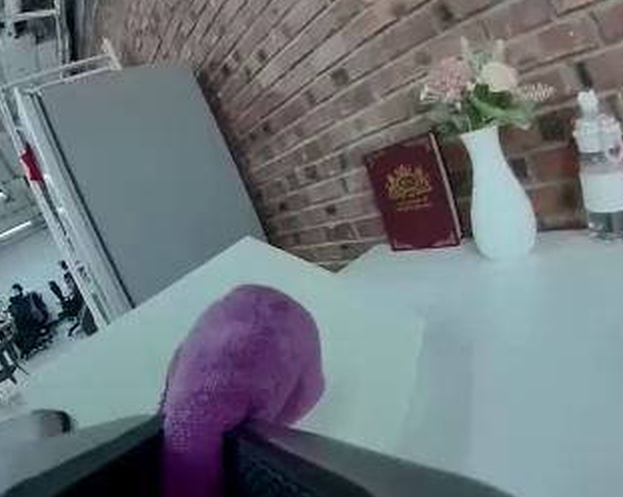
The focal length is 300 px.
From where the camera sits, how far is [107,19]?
1.160 m

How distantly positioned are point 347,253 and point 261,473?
84.5 centimetres

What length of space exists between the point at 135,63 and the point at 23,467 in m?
1.693

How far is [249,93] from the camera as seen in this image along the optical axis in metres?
0.870

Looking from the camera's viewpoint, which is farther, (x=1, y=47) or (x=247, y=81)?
(x=1, y=47)

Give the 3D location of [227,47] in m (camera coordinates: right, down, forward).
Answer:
(-0.214, -0.625, 0.825)

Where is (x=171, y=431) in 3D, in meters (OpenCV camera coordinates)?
(-0.041, 0.059, 0.079)

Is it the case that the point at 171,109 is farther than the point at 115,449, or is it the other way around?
the point at 171,109

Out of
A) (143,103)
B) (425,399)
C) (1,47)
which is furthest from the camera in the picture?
(1,47)

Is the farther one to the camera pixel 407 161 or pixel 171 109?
pixel 171 109

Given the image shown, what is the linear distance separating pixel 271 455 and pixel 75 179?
82.7 cm

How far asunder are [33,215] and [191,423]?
167.81 inches

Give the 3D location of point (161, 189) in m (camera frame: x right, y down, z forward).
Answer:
(-0.411, -0.175, 0.772)

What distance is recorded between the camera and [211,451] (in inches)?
3.19

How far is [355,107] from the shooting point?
0.695 metres

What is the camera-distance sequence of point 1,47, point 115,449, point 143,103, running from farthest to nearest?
1. point 1,47
2. point 143,103
3. point 115,449

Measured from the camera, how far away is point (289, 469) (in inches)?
2.63

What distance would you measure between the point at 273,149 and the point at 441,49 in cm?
53.6

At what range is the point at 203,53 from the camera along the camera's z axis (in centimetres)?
89.9

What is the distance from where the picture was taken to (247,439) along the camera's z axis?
8.0 centimetres

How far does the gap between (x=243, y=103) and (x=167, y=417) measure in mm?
981

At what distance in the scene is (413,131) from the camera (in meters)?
0.640

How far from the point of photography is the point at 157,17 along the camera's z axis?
0.934 m
